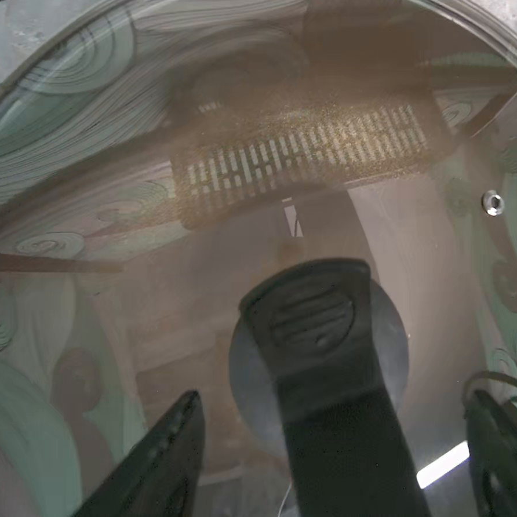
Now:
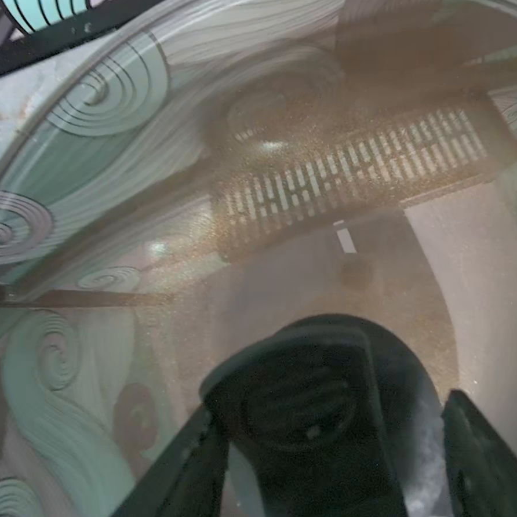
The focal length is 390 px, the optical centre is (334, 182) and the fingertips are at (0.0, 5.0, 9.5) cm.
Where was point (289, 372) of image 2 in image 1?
[310, 291]
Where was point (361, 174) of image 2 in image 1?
[319, 154]
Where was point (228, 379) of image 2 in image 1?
[264, 293]
